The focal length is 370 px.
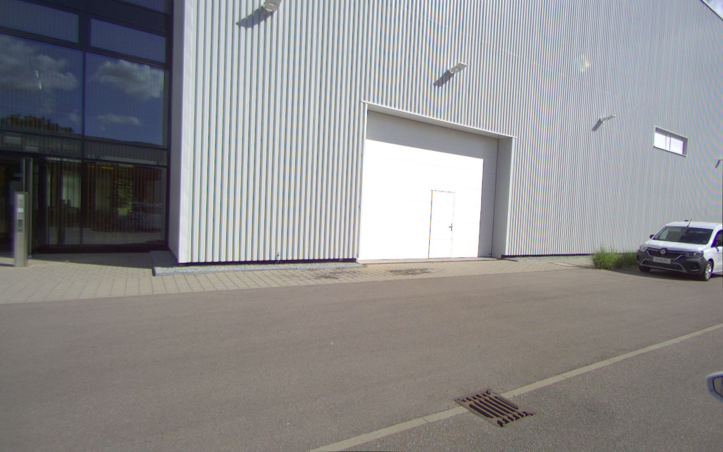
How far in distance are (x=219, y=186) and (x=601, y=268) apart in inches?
468

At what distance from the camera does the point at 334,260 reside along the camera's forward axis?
10.2 meters

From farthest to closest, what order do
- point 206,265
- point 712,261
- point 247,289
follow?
point 712,261 > point 206,265 > point 247,289

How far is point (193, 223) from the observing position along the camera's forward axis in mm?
8310

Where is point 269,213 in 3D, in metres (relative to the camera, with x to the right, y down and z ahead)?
(-2.35, -0.37, 9.21)

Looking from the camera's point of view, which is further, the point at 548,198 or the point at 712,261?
the point at 548,198

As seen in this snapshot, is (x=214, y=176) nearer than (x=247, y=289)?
No

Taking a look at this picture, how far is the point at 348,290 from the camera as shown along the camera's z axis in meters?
7.17

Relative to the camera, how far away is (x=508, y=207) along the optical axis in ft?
45.8

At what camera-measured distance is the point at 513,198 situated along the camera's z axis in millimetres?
14085

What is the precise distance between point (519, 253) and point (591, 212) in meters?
5.20

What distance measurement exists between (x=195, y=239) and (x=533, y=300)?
7.30 meters

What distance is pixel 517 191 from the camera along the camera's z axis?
1415 centimetres

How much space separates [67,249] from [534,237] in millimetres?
15709

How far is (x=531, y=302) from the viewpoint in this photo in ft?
23.1

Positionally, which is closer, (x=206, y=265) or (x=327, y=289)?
(x=327, y=289)

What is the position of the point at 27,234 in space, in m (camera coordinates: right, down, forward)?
(-8.10, 0.14, 8.93)

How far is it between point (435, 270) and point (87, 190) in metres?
9.96

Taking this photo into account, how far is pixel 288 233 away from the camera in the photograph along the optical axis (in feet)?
31.1

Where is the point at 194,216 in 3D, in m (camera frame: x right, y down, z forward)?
(-3.80, -0.27, 8.29)

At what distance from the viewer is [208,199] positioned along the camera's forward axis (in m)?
8.43

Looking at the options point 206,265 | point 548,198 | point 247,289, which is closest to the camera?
point 247,289

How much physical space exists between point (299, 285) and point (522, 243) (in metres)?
10.4
